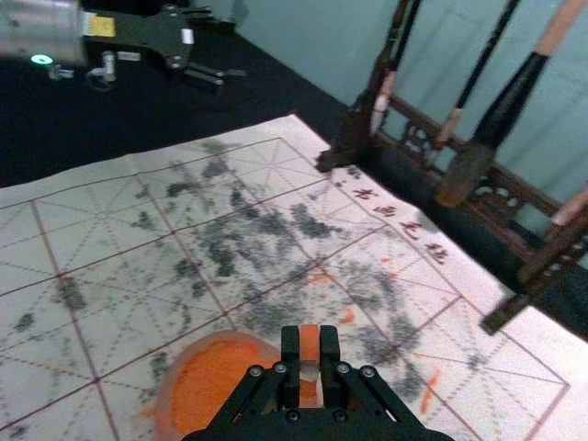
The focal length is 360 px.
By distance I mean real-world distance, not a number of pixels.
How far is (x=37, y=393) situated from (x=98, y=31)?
11.90 inches

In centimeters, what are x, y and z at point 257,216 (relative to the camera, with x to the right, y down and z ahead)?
(-3.6, -0.4, 38.0)

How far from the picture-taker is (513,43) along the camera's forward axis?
386 millimetres

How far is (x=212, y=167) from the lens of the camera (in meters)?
0.429

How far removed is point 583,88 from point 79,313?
0.497m

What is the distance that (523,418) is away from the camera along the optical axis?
26.4cm

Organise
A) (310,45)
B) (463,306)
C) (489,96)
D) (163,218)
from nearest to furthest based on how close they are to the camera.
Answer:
(463,306) → (163,218) → (489,96) → (310,45)

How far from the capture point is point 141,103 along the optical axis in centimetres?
50.5

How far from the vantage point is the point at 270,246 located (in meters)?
0.353

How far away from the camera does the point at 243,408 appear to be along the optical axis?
0.128 meters

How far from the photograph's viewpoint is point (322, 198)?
16.39 inches

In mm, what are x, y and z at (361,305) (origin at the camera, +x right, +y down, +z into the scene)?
(61, 74, 314)

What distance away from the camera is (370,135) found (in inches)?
16.57

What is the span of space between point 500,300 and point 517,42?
0.273 m

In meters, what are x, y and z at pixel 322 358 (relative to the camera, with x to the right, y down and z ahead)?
(0.013, 0.058, 0.152)

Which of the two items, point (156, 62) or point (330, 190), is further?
point (330, 190)

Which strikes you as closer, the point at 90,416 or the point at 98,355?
the point at 90,416

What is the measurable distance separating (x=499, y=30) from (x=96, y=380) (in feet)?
1.287

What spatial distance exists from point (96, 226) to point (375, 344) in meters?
0.273

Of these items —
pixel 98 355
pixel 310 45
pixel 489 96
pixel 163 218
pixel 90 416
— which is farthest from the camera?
pixel 310 45

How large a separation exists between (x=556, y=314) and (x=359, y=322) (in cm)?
19.5

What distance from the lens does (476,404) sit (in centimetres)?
26.8

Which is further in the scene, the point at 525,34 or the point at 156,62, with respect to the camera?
the point at 525,34
